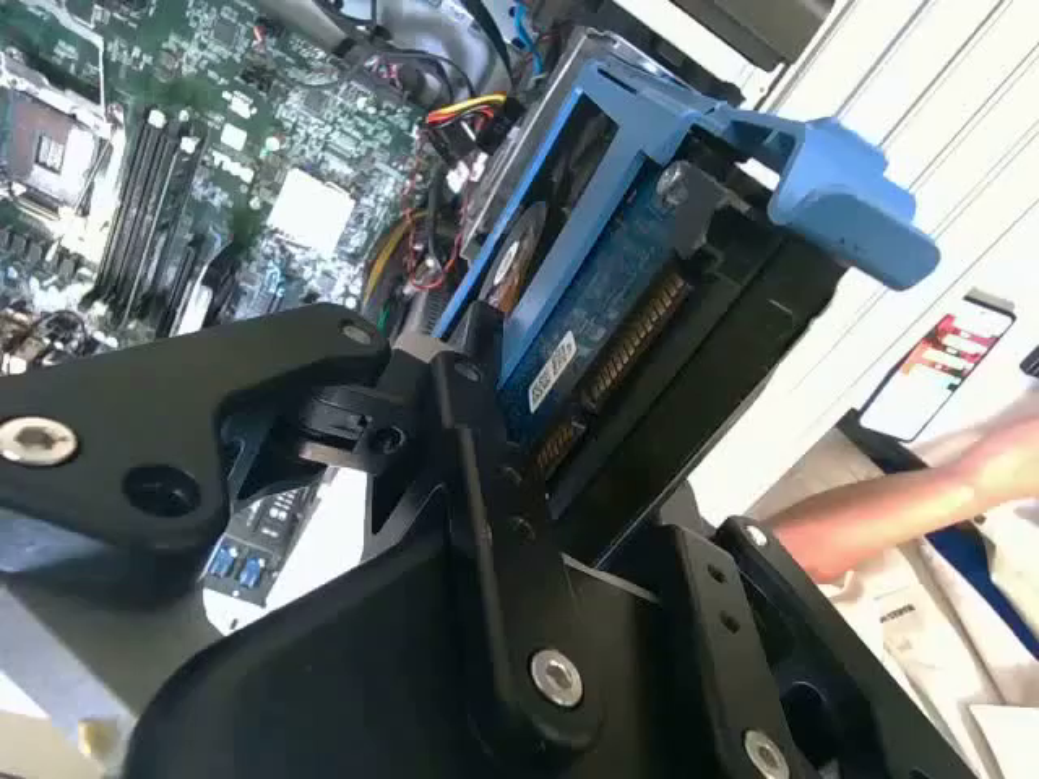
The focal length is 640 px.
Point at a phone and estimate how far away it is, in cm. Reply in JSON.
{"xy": [961, 362], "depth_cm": 63.3}
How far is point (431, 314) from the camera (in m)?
0.374
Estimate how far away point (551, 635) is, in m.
0.068
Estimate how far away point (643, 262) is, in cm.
11.1
